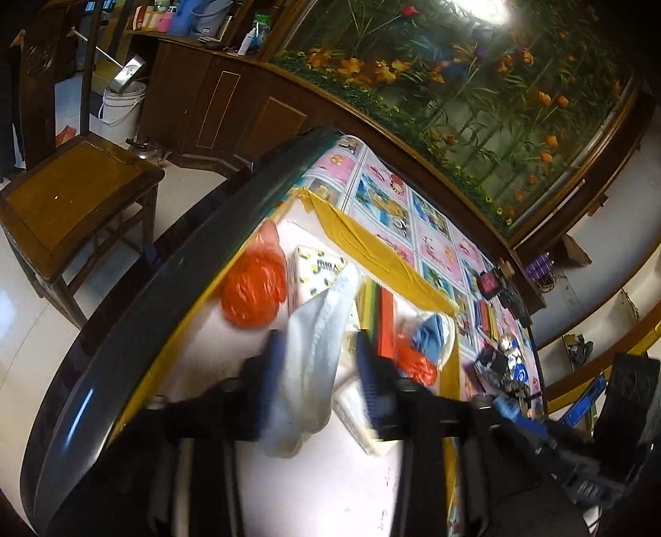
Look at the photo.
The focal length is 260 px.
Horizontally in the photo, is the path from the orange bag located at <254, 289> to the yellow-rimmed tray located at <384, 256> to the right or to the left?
Right.

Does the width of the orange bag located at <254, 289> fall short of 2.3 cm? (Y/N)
N.

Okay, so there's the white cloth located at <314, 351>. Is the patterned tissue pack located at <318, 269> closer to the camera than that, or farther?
Farther.

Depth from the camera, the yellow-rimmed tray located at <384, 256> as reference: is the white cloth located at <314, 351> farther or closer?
Closer.

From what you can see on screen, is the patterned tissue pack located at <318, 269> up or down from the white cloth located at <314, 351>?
Up.

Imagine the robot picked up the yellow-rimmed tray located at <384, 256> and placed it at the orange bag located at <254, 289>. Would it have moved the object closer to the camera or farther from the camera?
Closer.

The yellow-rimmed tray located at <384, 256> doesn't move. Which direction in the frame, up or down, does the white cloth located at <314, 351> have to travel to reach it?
Up.

